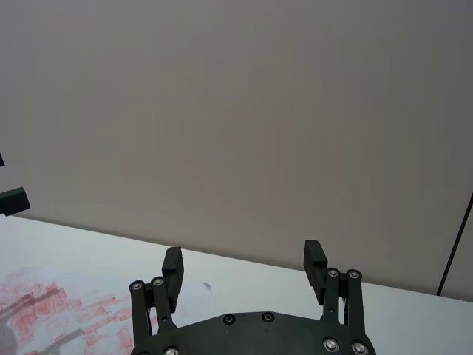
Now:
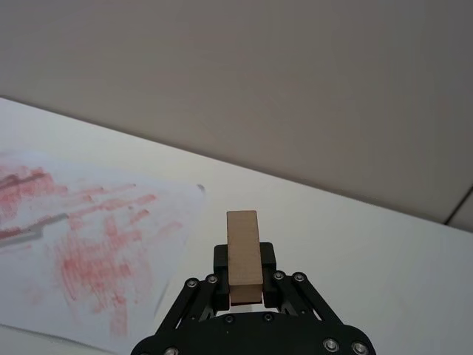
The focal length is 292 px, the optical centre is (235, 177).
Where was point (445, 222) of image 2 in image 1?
[437, 293]
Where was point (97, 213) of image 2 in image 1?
[111, 325]
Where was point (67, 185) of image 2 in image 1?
[81, 298]
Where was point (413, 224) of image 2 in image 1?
[408, 298]
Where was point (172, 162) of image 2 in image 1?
hidden
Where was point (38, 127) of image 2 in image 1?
[49, 242]
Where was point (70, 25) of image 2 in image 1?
[85, 154]
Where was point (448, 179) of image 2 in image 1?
[427, 253]
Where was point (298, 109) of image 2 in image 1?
[286, 205]
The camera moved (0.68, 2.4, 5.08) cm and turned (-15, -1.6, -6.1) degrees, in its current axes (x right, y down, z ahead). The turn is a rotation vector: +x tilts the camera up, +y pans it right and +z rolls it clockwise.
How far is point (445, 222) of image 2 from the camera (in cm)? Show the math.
Match in image 1: (437, 293)
Lens distortion: small
With the camera's turn undone = (437, 293) rotated by (15, 1.6, 6.1) degrees = (425, 232)
Disparity in x = 425 - 445 = -20 px
Pixels from centre = 425 - 235 = 190 px
Depth = (focal length × move right - pixels from centre × move ahead) / disparity = (292 × 0.68 - 190 × 5.08) / (-20) = (198.56 - 965.2) / (-20) = -766.64 / (-20) = 38.3 cm
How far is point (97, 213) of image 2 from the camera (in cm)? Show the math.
Match in image 1: (111, 325)
Lens distortion: small
With the camera's turn undone = (111, 325) rotated by (15, 1.6, 6.1) degrees = (121, 226)
Disparity in x = 121 - 97 = 24 px
Pixels from centre = 121 - 235 = -114 px
Depth = (focal length × move right - pixels from centre × move ahead) / disparity = (292 × 0.68 - (-114) × 5.08) / 24 = (198.56 - (-579.12)) / 24 = 777.68 / 24 = 32.4 cm
